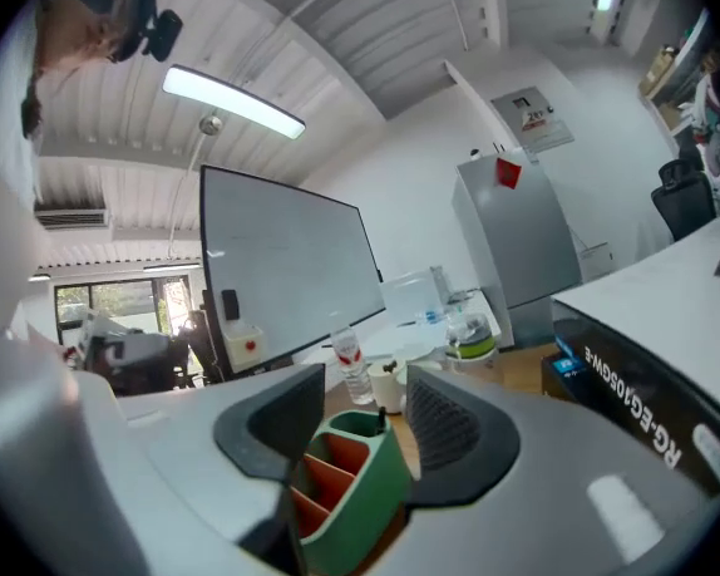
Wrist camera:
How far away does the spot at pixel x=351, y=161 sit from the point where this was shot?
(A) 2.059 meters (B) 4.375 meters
A
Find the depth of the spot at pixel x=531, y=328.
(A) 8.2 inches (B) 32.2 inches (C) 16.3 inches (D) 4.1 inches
B
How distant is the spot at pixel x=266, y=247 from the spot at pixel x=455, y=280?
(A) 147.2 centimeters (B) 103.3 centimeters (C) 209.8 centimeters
A
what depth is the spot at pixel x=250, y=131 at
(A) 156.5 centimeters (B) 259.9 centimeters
A
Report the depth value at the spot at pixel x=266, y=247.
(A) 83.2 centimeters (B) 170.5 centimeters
A
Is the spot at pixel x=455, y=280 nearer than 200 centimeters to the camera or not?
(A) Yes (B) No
A
